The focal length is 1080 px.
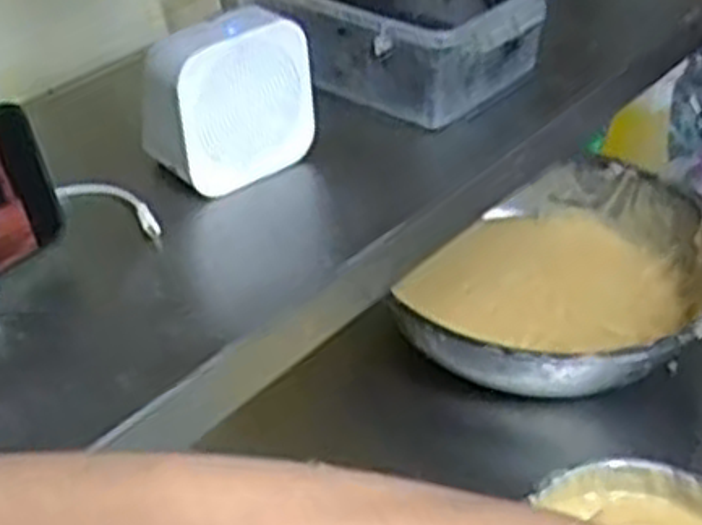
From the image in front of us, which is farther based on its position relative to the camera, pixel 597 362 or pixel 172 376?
pixel 597 362

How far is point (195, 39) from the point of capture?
1.952ft

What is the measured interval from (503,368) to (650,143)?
0.337 meters

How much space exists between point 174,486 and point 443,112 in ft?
1.637

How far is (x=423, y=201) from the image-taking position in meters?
0.639

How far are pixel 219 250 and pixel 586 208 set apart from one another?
57.6 cm

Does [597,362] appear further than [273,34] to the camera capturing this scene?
Yes

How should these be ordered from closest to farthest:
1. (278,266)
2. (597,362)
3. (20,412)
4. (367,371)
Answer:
1. (20,412)
2. (278,266)
3. (597,362)
4. (367,371)

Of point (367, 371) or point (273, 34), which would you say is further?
point (367, 371)

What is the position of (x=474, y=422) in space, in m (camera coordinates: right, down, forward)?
(0.107, 0.139, 0.939)

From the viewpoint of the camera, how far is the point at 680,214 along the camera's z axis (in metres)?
1.011

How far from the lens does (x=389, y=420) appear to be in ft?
3.114

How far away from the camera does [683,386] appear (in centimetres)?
95.0

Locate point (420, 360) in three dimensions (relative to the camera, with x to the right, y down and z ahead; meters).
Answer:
(0.061, 0.086, 0.941)

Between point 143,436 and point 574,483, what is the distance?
39.8 centimetres

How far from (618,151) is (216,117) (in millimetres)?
594

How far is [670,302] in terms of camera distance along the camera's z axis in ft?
3.207

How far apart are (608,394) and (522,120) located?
0.993 ft

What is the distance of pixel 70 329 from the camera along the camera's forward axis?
1.744 ft

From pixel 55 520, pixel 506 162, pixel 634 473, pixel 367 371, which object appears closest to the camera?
pixel 55 520

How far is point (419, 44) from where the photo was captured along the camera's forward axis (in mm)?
657

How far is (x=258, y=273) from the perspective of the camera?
22.54 inches

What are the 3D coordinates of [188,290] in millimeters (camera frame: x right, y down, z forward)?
(-85, 15, 558)
